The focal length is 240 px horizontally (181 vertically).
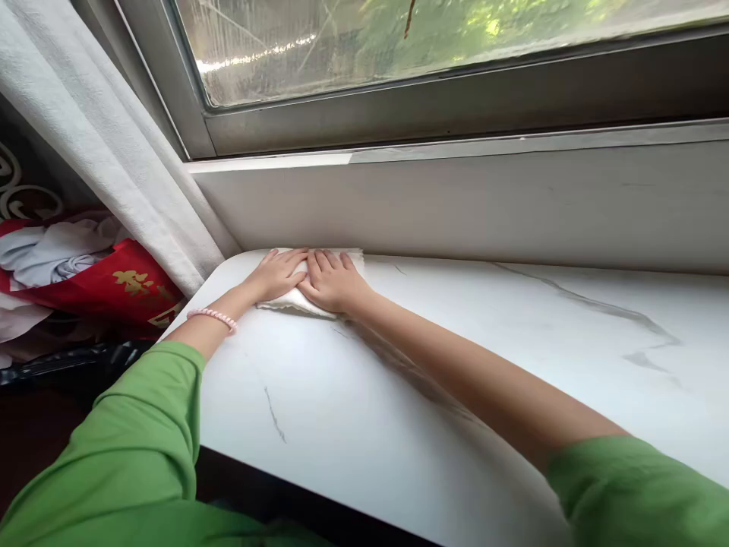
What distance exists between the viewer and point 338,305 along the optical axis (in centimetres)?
33.7

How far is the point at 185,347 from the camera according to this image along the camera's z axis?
0.624ft

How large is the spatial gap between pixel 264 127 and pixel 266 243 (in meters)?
0.251

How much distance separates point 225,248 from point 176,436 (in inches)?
15.84

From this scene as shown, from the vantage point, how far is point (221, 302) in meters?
0.280

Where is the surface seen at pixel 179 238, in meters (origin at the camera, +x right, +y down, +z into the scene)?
(-0.286, -0.080, 0.326)

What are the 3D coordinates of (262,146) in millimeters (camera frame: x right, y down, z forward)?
(-167, -299, 406)

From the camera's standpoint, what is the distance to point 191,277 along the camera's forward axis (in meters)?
0.363

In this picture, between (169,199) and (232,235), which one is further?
(232,235)

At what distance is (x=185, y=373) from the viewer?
177mm

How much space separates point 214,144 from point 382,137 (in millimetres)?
285

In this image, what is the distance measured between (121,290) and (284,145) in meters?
0.423

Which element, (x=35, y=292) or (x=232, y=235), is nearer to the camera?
(x=35, y=292)

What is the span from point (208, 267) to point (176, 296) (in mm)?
101

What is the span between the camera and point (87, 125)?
0.176 meters

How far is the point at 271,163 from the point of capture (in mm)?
351

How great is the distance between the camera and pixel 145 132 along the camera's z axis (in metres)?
0.247

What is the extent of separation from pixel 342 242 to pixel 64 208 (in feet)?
1.724

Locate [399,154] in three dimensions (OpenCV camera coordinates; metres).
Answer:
(0.038, -0.195, 0.353)

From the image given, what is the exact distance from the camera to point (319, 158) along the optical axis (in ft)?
1.168
